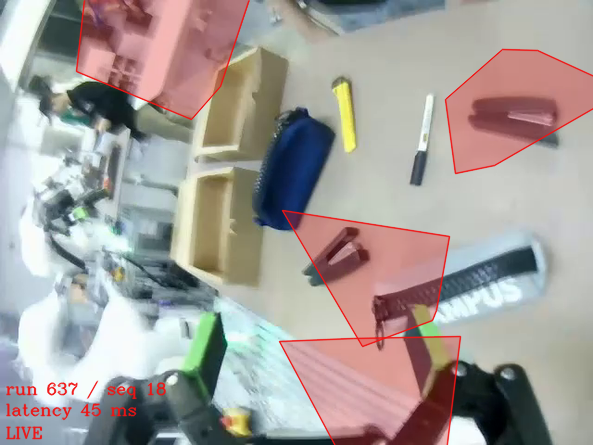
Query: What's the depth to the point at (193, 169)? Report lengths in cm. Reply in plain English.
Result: It's roughly 102.2 centimetres from the lens.
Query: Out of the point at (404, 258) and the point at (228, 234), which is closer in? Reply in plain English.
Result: That would be the point at (404, 258).
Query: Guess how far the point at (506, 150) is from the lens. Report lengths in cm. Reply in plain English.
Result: Close to 35.1 centimetres.
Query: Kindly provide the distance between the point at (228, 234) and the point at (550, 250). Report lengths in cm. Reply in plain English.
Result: 55.7 centimetres
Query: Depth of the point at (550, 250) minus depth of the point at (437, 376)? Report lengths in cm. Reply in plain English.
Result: That's about 21.0 centimetres.
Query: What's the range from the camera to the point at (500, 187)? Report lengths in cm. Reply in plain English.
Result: Maybe 35.6 centimetres.
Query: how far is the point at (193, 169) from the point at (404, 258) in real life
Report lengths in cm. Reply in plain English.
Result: Roughly 78.0 centimetres.
